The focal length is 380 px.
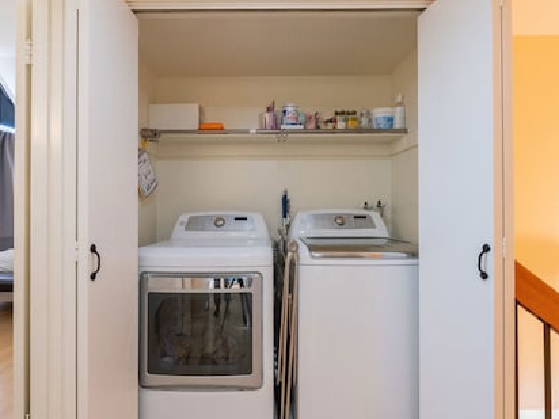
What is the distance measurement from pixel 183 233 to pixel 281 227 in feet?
2.14

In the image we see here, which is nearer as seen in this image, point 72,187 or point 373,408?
point 72,187

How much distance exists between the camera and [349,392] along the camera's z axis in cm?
168

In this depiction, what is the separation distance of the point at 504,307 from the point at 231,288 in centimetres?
105

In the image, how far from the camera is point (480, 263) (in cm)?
126

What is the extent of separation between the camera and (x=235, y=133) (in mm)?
2212

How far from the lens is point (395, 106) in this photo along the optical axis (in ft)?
7.58

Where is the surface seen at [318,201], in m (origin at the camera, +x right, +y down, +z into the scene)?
(0.27, -0.05, 2.59)

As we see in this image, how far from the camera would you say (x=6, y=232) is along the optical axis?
16.4 feet

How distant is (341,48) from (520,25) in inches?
40.7

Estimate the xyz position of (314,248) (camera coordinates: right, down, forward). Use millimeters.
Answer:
(169, 192, 1839)

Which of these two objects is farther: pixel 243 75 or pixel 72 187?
pixel 243 75

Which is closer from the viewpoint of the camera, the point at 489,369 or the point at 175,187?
the point at 489,369

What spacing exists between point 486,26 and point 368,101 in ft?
4.65

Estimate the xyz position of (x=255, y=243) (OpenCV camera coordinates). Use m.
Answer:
(-0.13, 0.18, 2.05)

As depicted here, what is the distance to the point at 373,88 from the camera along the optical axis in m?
2.64

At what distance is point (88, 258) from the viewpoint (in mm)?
1227

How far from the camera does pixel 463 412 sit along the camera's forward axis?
135cm

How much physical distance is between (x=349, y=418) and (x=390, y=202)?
139cm

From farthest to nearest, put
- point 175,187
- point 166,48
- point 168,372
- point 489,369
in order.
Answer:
point 175,187 > point 166,48 > point 168,372 > point 489,369

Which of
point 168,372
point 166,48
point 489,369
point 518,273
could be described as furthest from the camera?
point 166,48

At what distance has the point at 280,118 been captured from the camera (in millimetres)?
2336

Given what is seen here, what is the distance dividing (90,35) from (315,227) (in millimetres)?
1546
